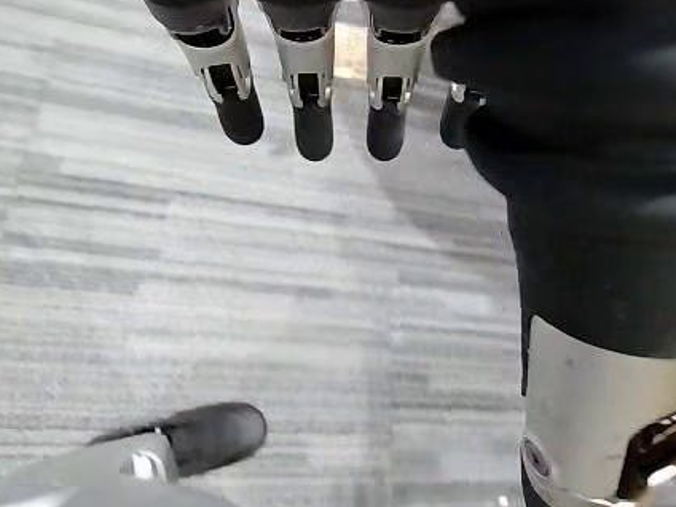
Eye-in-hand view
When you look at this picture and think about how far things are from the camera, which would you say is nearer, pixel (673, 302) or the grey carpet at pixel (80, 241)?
Pixel (673, 302), it seems.
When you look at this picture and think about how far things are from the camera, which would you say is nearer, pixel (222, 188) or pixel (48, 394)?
Pixel (48, 394), it seems.
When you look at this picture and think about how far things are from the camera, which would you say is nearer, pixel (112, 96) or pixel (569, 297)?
Pixel (569, 297), it seems.
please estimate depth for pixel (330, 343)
Somewhere near 620 millimetres.
